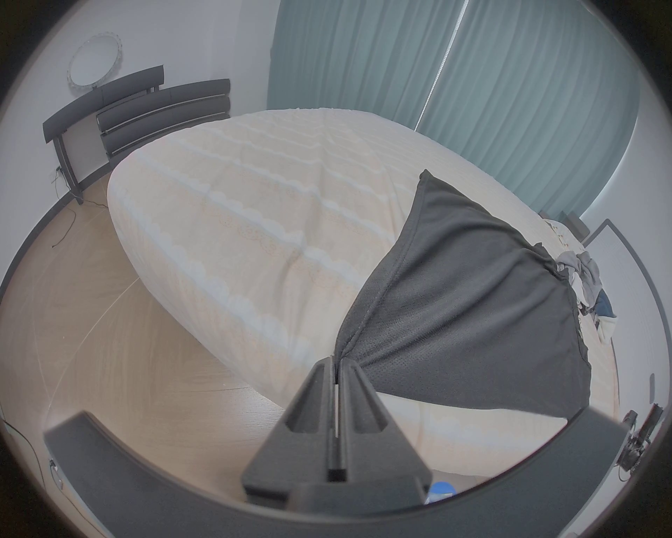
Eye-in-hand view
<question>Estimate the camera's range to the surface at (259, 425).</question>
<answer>35.3 centimeters</answer>
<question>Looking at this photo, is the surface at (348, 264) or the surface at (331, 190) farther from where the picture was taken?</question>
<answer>The surface at (331, 190)</answer>
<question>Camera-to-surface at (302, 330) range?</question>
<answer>12.4 centimeters</answer>
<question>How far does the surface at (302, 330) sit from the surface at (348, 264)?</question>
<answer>7.1 centimeters</answer>
